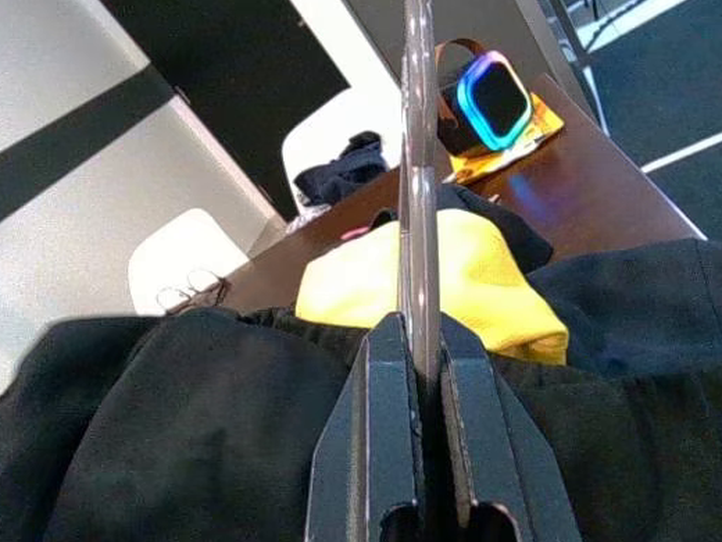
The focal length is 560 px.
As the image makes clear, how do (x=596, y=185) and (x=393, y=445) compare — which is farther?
(x=596, y=185)

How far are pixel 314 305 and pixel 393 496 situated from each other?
16.9 cm

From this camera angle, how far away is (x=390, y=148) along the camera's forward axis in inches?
42.53

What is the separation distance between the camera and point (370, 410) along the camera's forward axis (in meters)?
0.08

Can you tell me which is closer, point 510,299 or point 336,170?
point 510,299

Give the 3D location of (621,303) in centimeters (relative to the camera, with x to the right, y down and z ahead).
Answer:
(12.5, 1.6, 27.6)

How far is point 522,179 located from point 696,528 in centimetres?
40.9

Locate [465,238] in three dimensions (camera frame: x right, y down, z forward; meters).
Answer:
(0.040, -0.012, 0.219)

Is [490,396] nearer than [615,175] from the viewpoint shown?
Yes

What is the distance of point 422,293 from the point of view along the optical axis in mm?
97

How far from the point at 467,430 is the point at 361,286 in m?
0.15

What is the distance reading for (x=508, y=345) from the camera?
0.655 feet

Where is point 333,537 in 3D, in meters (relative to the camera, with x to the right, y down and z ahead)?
(-0.003, 0.029, 0.064)

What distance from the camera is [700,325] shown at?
244mm

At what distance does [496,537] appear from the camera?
0.07 meters

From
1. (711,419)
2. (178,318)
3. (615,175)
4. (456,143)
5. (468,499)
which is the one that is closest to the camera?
(468,499)

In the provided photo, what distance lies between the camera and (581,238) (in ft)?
1.28

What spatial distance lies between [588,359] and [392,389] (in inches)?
7.58

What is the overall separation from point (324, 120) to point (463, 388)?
1200 millimetres

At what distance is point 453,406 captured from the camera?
7.9cm

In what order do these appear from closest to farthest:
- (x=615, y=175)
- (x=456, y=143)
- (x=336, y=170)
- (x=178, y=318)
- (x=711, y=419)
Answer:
(x=711, y=419), (x=178, y=318), (x=615, y=175), (x=456, y=143), (x=336, y=170)

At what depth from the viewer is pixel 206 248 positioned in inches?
39.89
